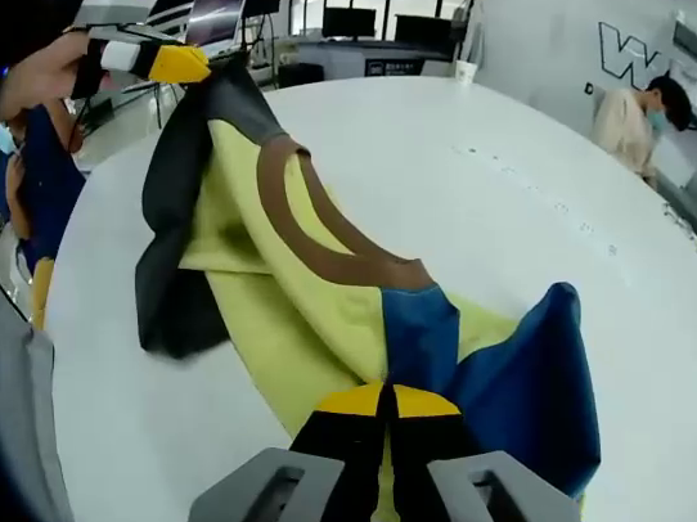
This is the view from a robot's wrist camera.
How far do you reckon the counter at (491,197) is from the surface at (538,327)?
Estimated: 175 mm.
How far into the scene is the surface at (538,327), counting from the camera?
The camera is 127 mm from the surface at (538,327).
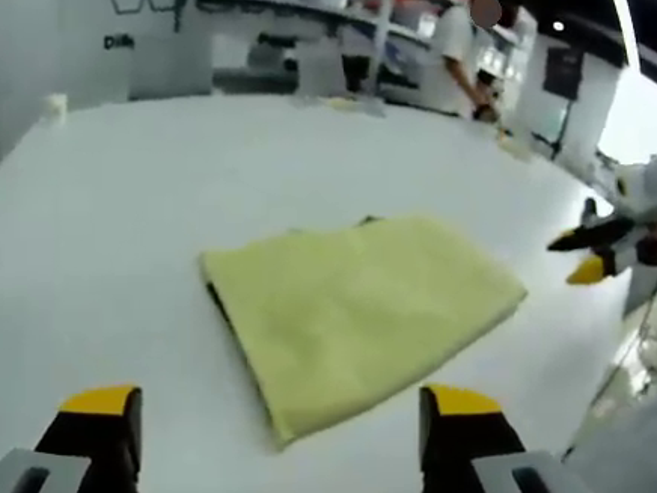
How far do you reckon the yellow garment at (369,315) is from the white table at (77,235)?
Estimated: 359 mm.
How far into the scene is the yellow garment at (369,315), counting from the camera?
The camera is 319 mm from the yellow garment at (369,315).
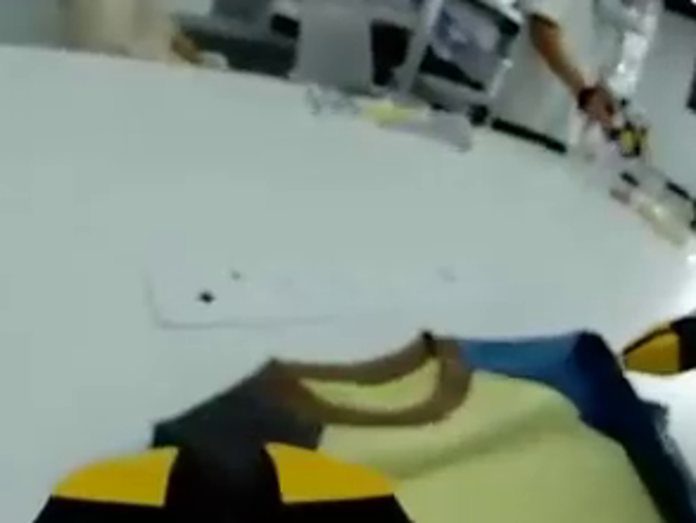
How far do you reckon the garment at (514,488) is from the surface at (628,257)?
Estimated: 682 mm.
How far into the scene is the garment at (514,488), counting from the camera?
The camera is 251 mm from the garment at (514,488).
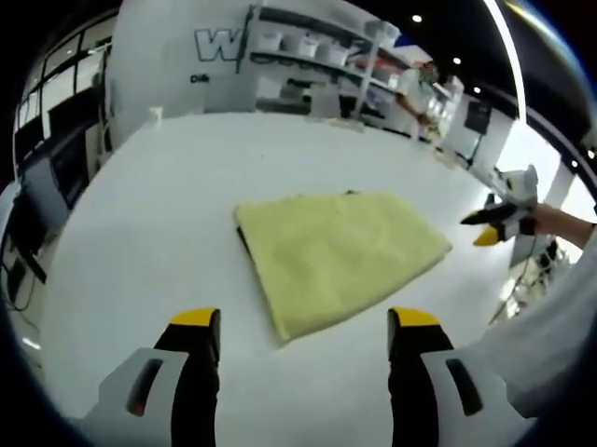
How far do you reckon the surface at (424,182) is from the person at (415,88)?
Estimated: 1153 mm.
How far into the scene is the white table at (159,223), counting from the camera?
The camera is 252 mm from the white table at (159,223).
